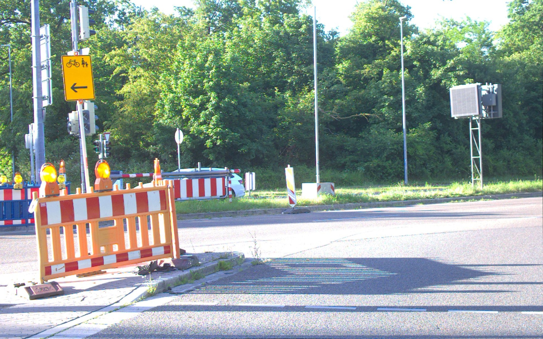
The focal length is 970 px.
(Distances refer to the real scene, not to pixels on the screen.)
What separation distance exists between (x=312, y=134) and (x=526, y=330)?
5142 cm

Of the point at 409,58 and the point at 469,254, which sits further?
the point at 409,58

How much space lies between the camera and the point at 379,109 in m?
65.1

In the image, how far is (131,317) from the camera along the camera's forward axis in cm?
921

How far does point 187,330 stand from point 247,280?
333cm

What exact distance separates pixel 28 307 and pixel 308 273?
4053 millimetres

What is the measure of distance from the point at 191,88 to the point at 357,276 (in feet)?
144

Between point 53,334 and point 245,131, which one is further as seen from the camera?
point 245,131

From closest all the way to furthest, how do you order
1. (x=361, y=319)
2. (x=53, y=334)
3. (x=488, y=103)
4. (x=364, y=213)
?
1. (x=53, y=334)
2. (x=361, y=319)
3. (x=364, y=213)
4. (x=488, y=103)

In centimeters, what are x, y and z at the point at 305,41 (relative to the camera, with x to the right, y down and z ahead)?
(258, -883, 6888)

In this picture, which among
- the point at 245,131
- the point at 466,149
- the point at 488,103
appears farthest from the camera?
the point at 466,149

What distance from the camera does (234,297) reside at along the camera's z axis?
10.4 meters

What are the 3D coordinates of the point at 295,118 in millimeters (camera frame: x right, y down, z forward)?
(1743, -3194, 65362)

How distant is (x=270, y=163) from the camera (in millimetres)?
59667

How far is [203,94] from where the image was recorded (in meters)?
56.1

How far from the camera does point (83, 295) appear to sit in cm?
1041

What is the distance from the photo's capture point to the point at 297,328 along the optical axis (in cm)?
877

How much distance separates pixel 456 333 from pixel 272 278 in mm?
3913

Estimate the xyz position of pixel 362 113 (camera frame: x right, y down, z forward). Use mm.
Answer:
(6909, -3932, 72204)

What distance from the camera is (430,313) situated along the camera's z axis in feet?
30.9

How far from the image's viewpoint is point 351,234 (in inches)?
746

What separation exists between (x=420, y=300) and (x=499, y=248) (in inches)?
238
